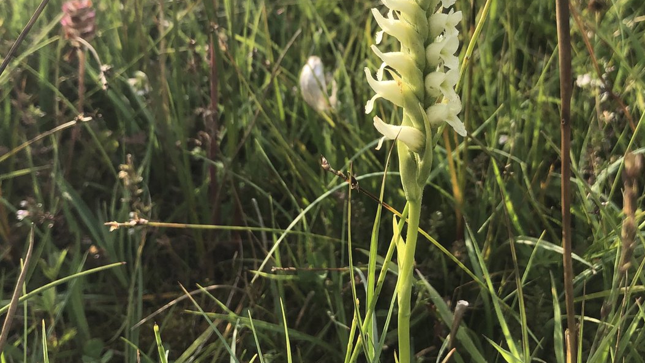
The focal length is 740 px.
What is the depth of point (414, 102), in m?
0.14
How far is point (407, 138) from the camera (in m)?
0.14
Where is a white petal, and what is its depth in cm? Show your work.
Location: (401, 133)
Edge pixels: (373, 122), (423, 143)
Apparent span = sqrt((423 - 373)**2 + (143 - 122)**2) = 54 px
True span ~ 1.0 cm
Distance = focal length * true span / apparent span = 740 * 1.0 / 54 = 13.7 cm
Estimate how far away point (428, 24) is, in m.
0.14
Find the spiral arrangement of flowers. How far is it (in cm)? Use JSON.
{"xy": [418, 38], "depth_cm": 13.7}
